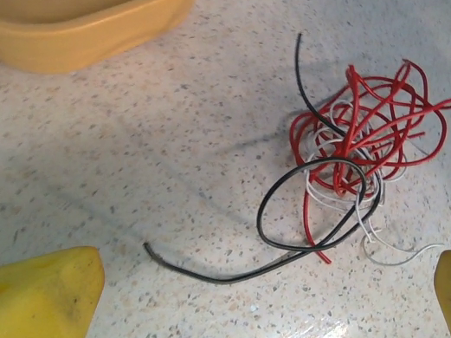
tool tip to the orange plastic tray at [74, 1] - 22.7 centimetres
